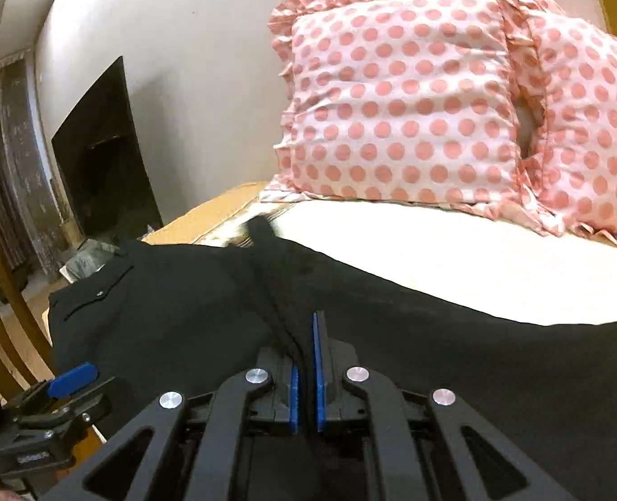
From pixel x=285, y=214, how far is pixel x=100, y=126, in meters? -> about 0.811 meters
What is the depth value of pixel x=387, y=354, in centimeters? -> about 17.9 centimeters
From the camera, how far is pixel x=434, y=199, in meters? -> about 0.395 meters
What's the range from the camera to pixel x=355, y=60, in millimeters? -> about 391 millimeters
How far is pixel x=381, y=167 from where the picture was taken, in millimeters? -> about 421 millimeters
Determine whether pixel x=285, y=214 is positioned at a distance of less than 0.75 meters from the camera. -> yes
